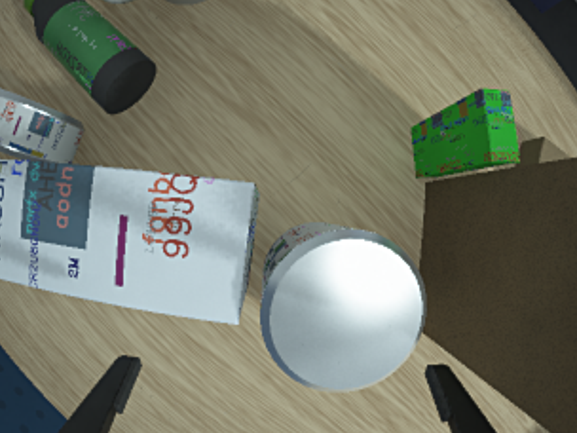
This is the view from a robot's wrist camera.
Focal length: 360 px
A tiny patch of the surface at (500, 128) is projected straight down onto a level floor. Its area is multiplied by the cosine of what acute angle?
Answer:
1 deg
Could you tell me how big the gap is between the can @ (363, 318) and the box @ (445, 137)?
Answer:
6.6 centimetres
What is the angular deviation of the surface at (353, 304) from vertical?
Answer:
90 deg
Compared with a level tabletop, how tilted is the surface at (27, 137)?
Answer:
45 deg
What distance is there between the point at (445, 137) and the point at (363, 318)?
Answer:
12.7 centimetres
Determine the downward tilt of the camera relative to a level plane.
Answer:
87 deg
